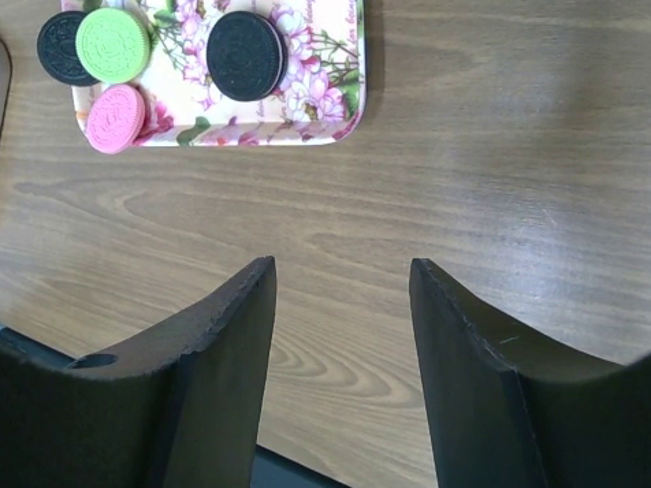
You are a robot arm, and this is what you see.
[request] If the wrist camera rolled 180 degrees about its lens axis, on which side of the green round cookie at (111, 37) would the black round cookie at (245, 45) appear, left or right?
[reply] Left
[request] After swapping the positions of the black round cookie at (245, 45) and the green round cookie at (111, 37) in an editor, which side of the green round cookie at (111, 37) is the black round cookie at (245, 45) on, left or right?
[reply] Left
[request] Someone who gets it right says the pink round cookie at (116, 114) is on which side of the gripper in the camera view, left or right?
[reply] Left
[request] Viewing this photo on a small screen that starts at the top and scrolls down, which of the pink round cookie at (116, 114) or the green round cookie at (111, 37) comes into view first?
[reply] The green round cookie
